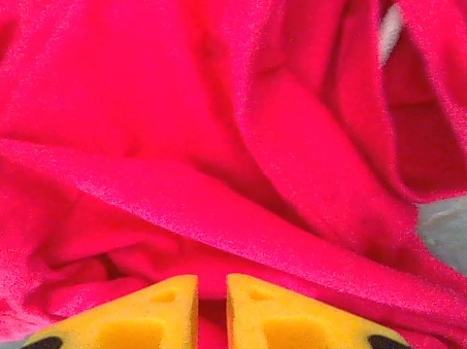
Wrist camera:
<question>How far sideways must you move the gripper to be aligned with the small pale tag? Round it.</question>
<answer>About 3 inches right.</answer>
<question>How far ahead along the tool axis is the small pale tag from the TCP? Round it.</question>
<answer>I'd say 3 inches.</answer>
